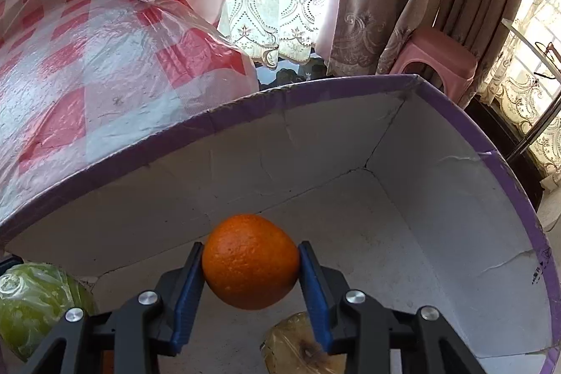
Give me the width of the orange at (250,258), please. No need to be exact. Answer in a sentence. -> Width-wise, the orange at (250,258) comes in at 4 centimetres.
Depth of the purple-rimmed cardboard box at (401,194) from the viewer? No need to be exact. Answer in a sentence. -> In this image, the depth of the purple-rimmed cardboard box at (401,194) is roughly 21 centimetres.
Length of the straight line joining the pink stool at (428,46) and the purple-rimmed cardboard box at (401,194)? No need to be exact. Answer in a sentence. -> From the pink stool at (428,46) to the purple-rimmed cardboard box at (401,194) it is 81 centimetres.
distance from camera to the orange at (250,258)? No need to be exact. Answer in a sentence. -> The orange at (250,258) lies at roughly 10 centimetres from the camera.
